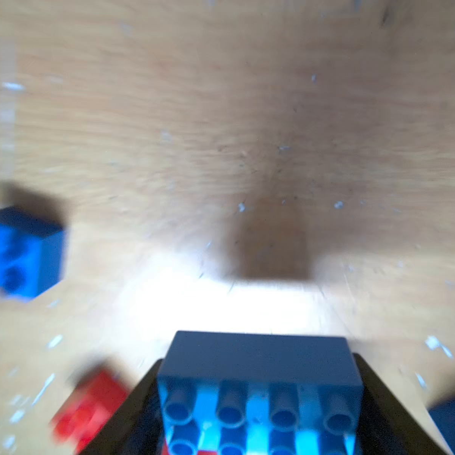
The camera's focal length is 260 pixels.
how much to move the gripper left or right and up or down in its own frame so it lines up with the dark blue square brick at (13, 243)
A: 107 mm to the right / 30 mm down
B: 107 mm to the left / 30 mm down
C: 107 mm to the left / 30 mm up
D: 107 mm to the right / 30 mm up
C: 107 mm to the left / 30 mm up
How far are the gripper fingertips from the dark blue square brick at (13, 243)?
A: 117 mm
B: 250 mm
A: 117 mm
